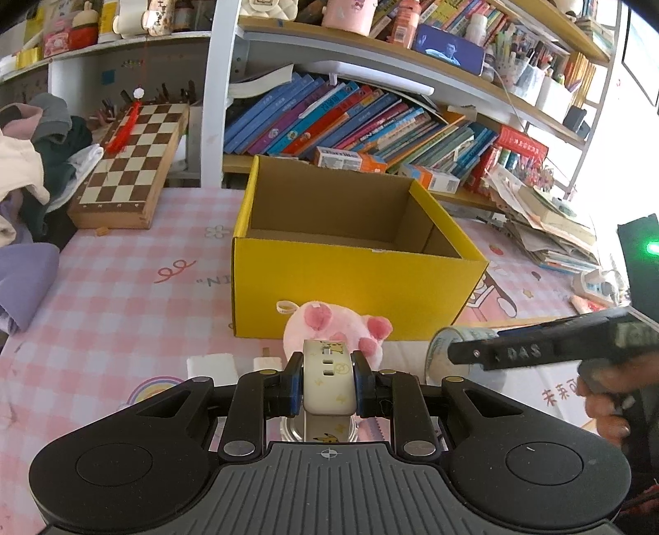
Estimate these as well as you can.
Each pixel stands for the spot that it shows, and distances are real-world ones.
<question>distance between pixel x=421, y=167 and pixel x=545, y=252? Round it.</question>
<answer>14 inches.</answer>
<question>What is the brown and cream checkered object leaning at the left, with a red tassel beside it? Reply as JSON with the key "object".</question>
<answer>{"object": "chessboard"}</answer>
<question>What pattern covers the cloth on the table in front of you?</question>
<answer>The tablecloth has a pink and white gingham check.</answer>
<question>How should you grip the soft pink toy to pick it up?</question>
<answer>Squeeze its body gently</answer>
